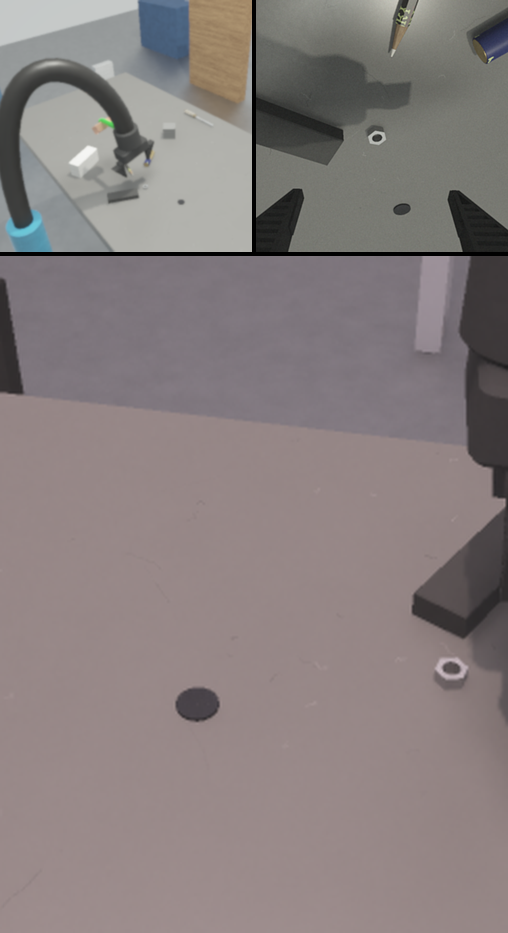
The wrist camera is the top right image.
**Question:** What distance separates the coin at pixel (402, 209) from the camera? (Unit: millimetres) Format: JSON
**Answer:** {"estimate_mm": 265}

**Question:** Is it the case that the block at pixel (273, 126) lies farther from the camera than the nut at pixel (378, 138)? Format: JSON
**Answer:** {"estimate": false}

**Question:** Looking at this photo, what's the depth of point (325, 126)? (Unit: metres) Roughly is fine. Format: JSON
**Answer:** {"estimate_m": 0.18}

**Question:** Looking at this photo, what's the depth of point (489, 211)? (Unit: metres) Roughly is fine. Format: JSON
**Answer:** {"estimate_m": 0.30}

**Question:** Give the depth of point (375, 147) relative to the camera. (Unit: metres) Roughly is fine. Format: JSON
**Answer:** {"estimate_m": 0.21}

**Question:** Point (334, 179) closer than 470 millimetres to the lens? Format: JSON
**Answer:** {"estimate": true}

